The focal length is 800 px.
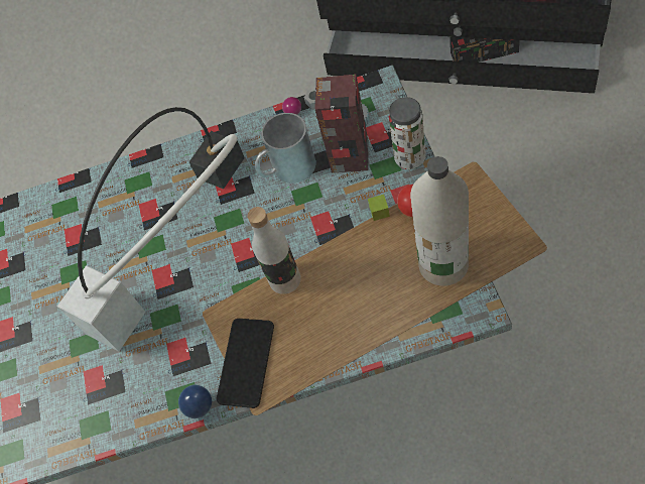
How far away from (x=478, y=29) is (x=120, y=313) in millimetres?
1491

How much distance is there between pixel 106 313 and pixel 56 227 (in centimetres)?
33.4

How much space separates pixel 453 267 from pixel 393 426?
764 mm

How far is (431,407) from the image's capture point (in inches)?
79.31

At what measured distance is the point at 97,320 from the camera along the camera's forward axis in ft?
4.464

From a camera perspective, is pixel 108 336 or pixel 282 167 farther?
pixel 282 167

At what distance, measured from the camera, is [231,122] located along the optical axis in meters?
1.684

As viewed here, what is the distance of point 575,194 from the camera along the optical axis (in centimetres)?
224.6

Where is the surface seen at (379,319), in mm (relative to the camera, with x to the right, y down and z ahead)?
(100, 135, 1410)

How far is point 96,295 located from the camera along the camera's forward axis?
54.12 inches

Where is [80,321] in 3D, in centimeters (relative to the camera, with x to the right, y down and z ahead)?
(-42.2, 13.8, 138.5)

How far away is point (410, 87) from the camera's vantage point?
2.523 metres

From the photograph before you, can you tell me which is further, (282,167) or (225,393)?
(282,167)

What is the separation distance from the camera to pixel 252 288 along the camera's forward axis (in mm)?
1479

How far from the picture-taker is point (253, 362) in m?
1.398

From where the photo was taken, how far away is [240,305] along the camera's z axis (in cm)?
146.6

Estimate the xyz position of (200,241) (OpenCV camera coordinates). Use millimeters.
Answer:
(-238, -1, 1550)

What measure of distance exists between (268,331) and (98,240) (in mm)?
422

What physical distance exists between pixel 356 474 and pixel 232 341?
0.708 metres

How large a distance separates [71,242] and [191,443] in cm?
71.9
